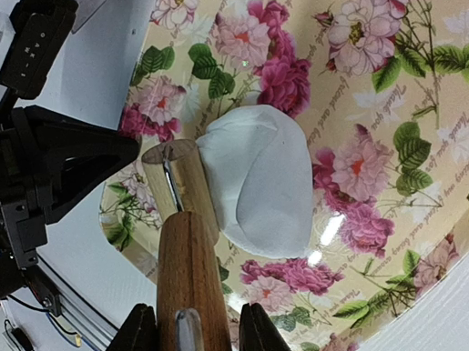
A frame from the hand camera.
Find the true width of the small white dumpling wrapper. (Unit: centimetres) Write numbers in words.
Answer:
five centimetres
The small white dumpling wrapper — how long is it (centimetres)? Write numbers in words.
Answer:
eight centimetres
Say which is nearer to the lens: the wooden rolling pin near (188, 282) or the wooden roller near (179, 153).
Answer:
the wooden rolling pin
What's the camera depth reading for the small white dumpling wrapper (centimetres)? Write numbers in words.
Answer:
fifteen centimetres
